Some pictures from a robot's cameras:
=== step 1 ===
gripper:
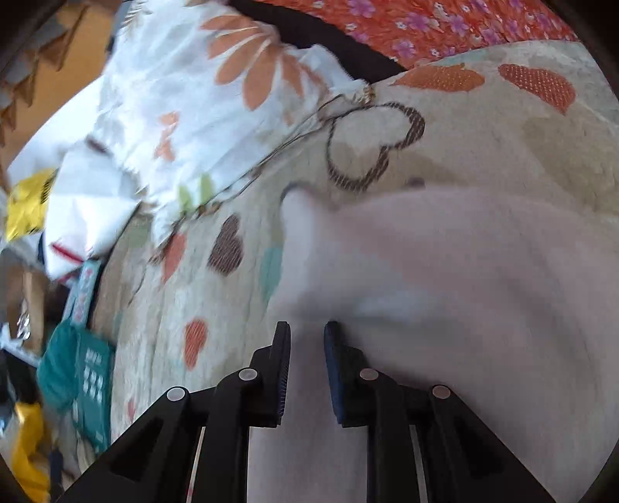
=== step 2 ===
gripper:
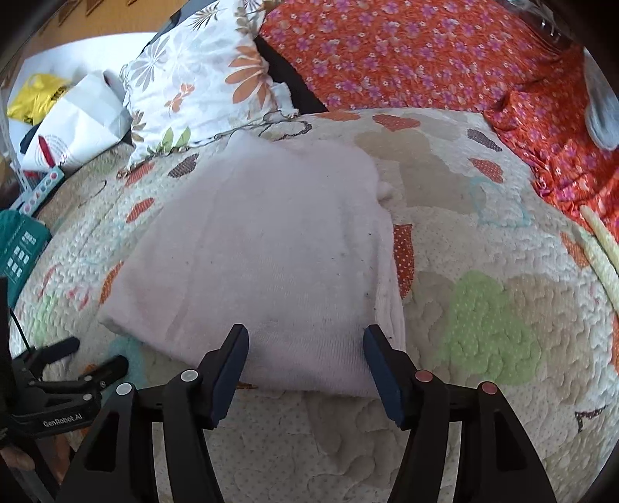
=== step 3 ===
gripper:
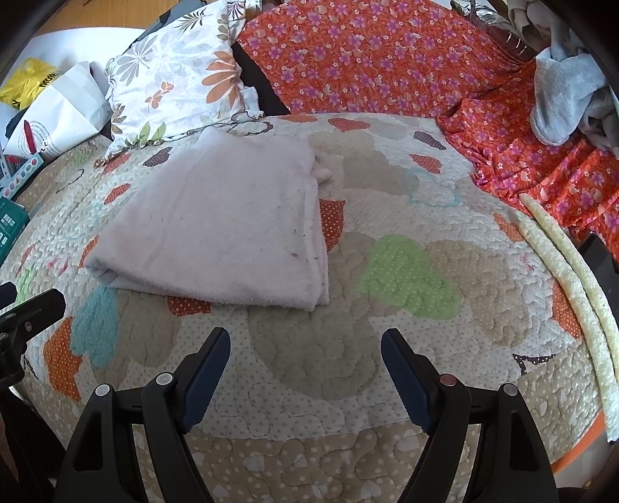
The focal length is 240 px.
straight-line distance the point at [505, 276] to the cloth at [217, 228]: 28.2 centimeters
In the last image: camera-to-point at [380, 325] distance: 15.7 centimeters
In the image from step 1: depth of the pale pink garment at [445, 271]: 9.4 centimeters
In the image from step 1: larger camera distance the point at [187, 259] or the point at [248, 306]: the point at [187, 259]
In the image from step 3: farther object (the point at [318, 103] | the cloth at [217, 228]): the point at [318, 103]
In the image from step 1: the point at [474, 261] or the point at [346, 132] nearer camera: the point at [474, 261]
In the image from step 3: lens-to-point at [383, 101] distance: 48.7 centimeters
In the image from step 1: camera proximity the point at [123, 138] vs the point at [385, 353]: the point at [385, 353]
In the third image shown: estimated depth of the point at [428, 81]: 41.2 centimeters
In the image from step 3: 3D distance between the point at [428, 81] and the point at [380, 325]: 63.7 centimeters
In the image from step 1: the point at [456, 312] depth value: 8.7 centimeters
